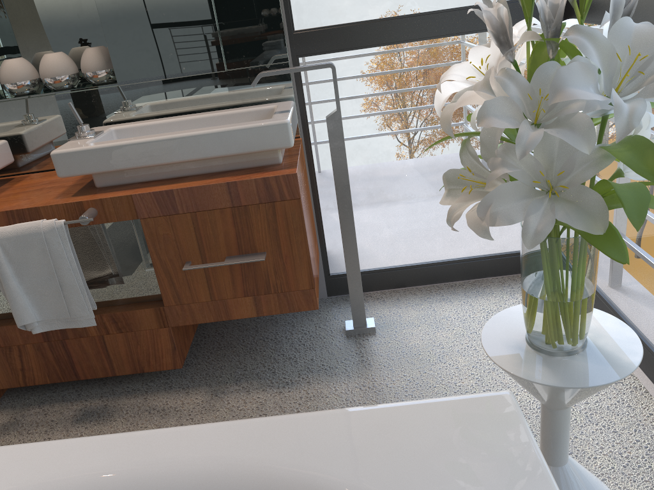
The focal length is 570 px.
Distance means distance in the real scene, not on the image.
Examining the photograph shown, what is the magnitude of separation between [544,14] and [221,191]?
43.4 inches

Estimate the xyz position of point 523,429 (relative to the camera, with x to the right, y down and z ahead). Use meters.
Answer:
(0.32, 0.31, 0.92)

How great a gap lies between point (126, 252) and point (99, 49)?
2.56ft

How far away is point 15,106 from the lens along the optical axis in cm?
208

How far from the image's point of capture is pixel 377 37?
6.61ft

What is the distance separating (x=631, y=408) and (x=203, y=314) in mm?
1334

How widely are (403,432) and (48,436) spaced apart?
1398mm

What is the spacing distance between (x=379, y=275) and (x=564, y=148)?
152cm

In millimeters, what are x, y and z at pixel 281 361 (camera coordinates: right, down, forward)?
(-165, 441, 2044)

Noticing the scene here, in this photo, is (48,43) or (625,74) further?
(48,43)

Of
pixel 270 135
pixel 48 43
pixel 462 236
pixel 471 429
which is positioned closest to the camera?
pixel 471 429

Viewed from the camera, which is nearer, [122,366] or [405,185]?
[122,366]

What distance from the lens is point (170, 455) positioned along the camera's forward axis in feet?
3.18

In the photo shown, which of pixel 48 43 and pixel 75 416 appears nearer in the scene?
pixel 75 416

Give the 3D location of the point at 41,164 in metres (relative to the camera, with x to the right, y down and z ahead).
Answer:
(-1.09, -0.29, 2.17)

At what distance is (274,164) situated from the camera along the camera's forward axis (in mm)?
1815

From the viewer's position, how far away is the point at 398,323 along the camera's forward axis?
2170mm

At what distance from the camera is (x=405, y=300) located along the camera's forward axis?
2321 millimetres

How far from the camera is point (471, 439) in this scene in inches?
35.9

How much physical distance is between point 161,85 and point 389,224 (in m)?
5.16

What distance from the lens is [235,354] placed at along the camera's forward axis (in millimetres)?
2124

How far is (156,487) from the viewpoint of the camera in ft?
3.02

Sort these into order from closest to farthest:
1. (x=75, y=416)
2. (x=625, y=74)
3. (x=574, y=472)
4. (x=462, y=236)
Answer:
1. (x=625, y=74)
2. (x=574, y=472)
3. (x=75, y=416)
4. (x=462, y=236)
